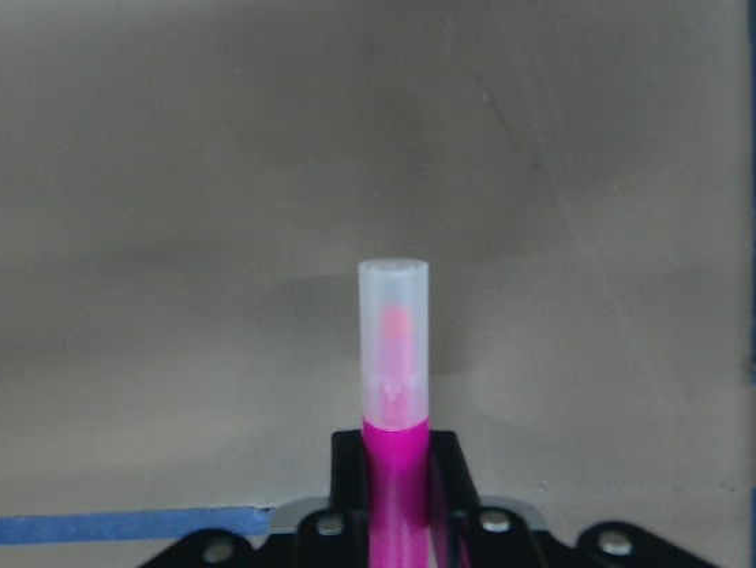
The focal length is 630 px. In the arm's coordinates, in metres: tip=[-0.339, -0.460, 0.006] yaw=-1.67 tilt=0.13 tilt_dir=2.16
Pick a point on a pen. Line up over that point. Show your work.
Pen: pixel (393, 284)
Where the gripper would land: (393, 469)
Offset right in the image ≈ 0.001 m
Offset up in the image ≈ 0.050 m
Image right, in the arm's axes = (cos(yaw), sin(yaw)) = (cos(-1.67), sin(-1.67)) = (-0.099, -0.995)
Image up, in the arm's axes = (-sin(yaw), cos(yaw)) = (0.995, -0.099)
Move = offset right × image right + offset up × image up = 0.001 × (-0.099, -0.995) + 0.050 × (0.995, -0.099) = (0.050, -0.006) m
Goal = tip + move = (-0.339, -0.460) + (0.050, -0.006) = (-0.289, -0.466) m
Distance to move = √(0.050² + (-0.006)²) = 0.050 m
Already lined up (within 0.02 m)? 0.050 ≥ 0.02, so no
